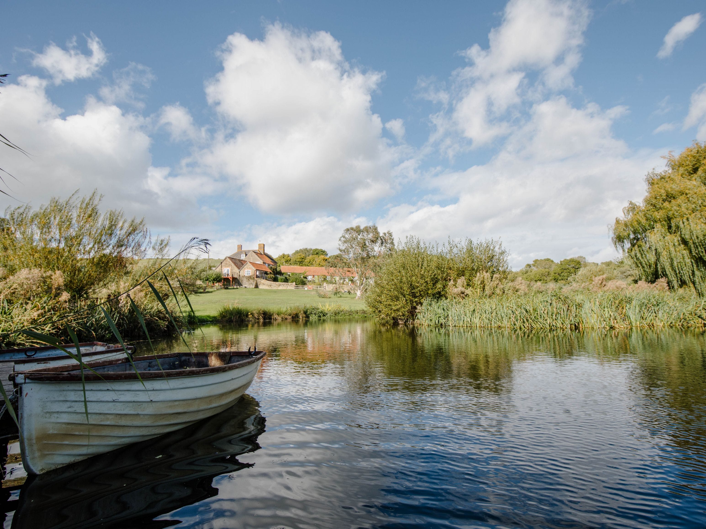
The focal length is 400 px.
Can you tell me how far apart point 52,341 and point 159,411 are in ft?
13.1

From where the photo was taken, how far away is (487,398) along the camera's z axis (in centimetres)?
822

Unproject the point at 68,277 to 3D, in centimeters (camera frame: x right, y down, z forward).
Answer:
(-1186, 54, 1729)

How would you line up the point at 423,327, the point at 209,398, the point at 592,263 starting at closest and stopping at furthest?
the point at 209,398 < the point at 423,327 < the point at 592,263

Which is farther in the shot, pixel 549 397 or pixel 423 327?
pixel 423 327

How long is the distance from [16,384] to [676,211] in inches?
1003

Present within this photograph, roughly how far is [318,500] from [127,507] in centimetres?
207

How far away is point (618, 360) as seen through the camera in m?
11.5

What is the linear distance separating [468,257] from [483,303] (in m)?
4.52

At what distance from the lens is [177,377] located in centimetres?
614

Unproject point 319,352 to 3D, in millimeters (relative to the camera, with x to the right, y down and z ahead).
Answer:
(-1278, 3462, 15811)

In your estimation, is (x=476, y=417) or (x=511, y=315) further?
(x=511, y=315)

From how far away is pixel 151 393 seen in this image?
587cm

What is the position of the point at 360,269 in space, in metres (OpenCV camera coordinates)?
(1.18, 0.80, 57.84)

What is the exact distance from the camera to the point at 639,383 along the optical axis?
882 cm

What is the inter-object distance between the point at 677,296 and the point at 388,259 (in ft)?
55.3

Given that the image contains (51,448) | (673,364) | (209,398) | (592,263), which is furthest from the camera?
(592,263)

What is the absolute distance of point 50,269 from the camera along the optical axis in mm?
16646

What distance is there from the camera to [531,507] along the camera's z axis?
413cm

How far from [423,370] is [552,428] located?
5.36 meters

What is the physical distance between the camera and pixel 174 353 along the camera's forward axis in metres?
8.23

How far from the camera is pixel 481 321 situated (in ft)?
74.9

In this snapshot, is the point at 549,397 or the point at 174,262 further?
the point at 174,262
